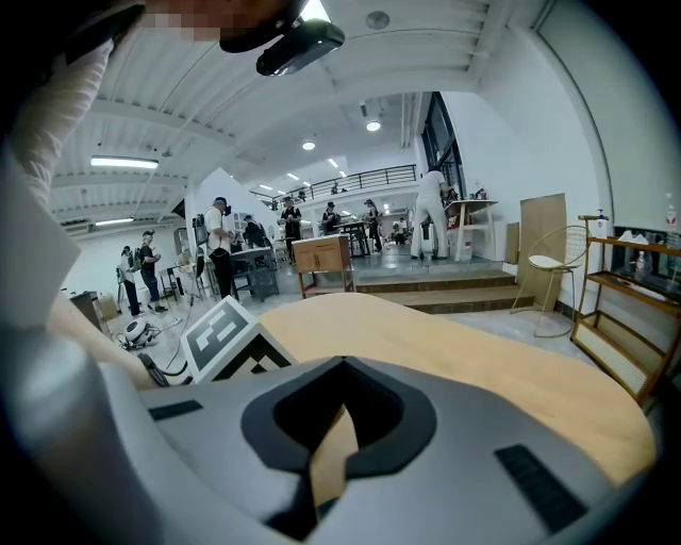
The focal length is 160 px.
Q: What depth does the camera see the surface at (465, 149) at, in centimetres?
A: It's 205.1 cm away.
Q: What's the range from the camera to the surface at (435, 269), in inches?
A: Roughly 70.4 in.
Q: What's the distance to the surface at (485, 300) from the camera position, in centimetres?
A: The camera is 112.6 cm from the surface at (485, 300).
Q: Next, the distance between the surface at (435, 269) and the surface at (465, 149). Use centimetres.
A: Roughly 246.4 cm in a straight line.
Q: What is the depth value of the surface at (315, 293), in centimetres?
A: It's 198.7 cm away.
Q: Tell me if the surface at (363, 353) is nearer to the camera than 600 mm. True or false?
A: true
